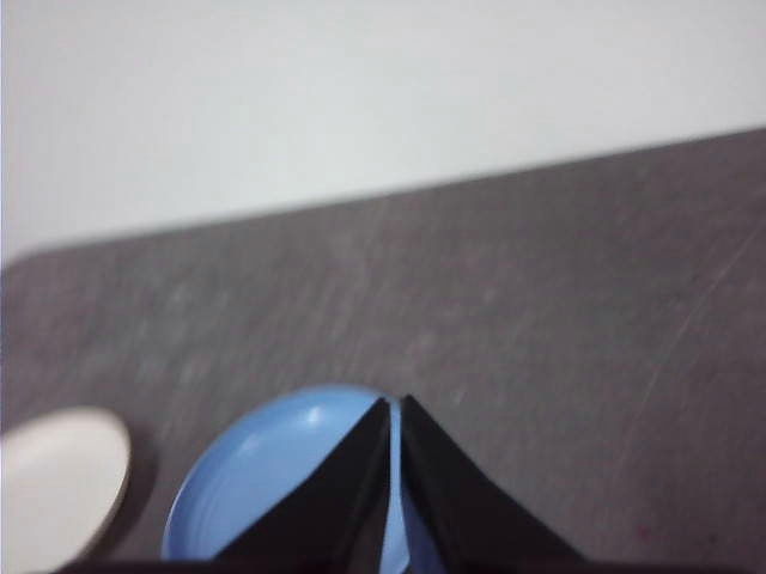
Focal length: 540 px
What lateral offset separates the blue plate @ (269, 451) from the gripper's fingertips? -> Left: 10.3 cm.
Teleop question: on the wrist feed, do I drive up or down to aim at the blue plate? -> Down.
